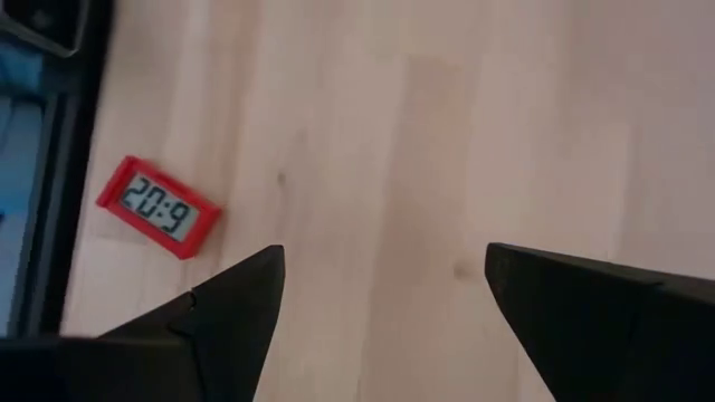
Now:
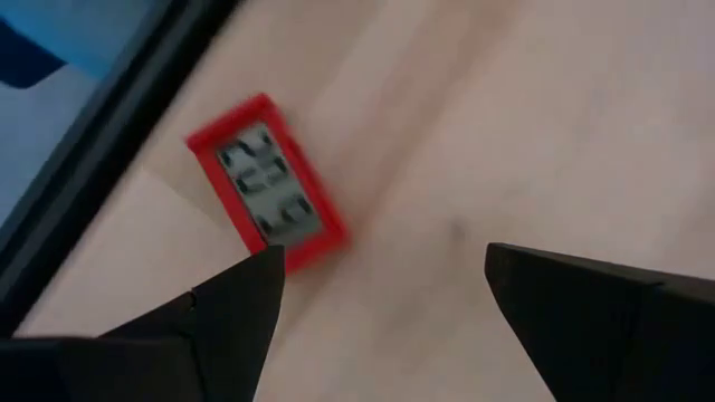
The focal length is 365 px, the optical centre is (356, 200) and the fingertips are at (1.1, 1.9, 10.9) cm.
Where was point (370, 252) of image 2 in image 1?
[239, 216]
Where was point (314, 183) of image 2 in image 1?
[183, 191]
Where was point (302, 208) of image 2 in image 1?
[182, 208]
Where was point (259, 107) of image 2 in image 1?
[130, 165]
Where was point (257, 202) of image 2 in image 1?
[155, 218]
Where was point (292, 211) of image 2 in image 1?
[176, 212]
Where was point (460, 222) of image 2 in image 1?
[280, 171]
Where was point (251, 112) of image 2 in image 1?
[126, 169]
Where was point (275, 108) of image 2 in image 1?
[140, 161]
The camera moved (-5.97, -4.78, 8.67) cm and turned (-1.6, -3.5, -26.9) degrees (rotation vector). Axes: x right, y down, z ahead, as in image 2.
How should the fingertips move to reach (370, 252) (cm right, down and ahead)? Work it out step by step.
In image 1: (239, 216)
Lens distortion: small
Without the rotation = (239, 216) rotated by (1.6, 3.5, 26.9) degrees = (270, 157)
Parallax in x = 270 - 370 = -100 px
Pixels from centre = 270 - 356 = -86 px
Depth = (focal length * move right - pixels from centre * move ahead) / parallax = (365 * (-5.97) - (-86) * 8.67) / (-100) = (-2179.05 - (-745.62)) / (-100) = -1433.43 / (-100) = 14.3 cm
Right of the camera = (x - centre x) * depth / focal length = (370 - 356) * 14.3 / 365 = 0.5 cm
Down from the camera = (y - centre y) * depth / focal length = (252 - 200) * 14.3 / 365 = 2.0 cm
Offset = (right, down, depth) - fingertips = (0.5, 2.0, 14.3) - (1.1, 1.9, 10.9) = (-0.6, 0.1, 3.4) cm
Between the fingers? no
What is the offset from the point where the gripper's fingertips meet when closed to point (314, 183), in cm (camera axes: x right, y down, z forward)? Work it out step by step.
In image 1: (183, 191)
Lens distortion: small
Without the rotation = (183, 191) rotated by (1.6, 3.5, 26.9) degrees = (233, 111)
Parallax in x = 233 - 314 = -81 px
Pixels from centre = 233 - 356 = -123 px
Depth = (focal length * move right - pixels from centre * move ahead) / parallax = (365 * (-5.97) - (-123) * 8.67) / (-81) = (-2179.05 - (-1066.41)) / (-81) = -1112.64 / (-81) = 13.7 cm
Right of the camera = (x - centre x) * depth / focal length = (314 - 356) * 13.7 / 365 = -1.6 cm
Down from the camera = (y - centre y) * depth / focal length = (183 - 200) * 13.7 / 365 = -0.6 cm
Offset = (right, down, depth) - fingertips = (-1.6, -0.6, 13.7) - (1.1, 1.9, 10.9) = (-2.7, -2.5, 2.8) cm
Between the fingers? no
